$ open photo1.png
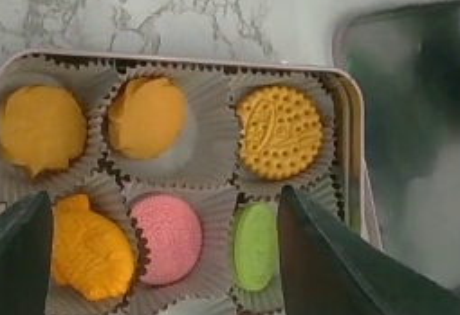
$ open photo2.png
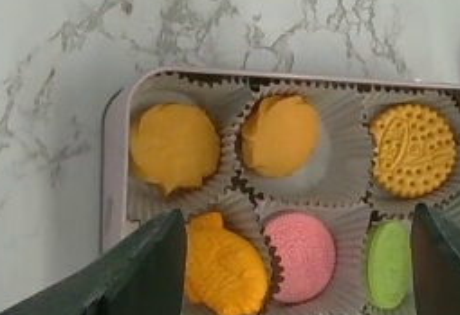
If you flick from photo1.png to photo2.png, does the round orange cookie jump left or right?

right

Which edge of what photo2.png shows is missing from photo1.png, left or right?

left

